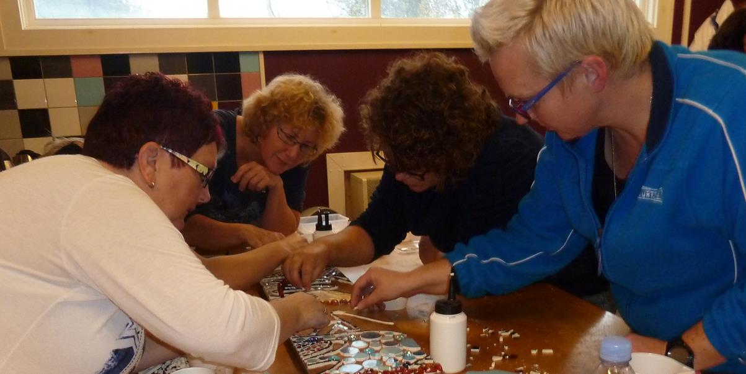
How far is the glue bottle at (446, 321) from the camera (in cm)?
112.0
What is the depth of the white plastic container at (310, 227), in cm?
229.7
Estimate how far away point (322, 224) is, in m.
2.004
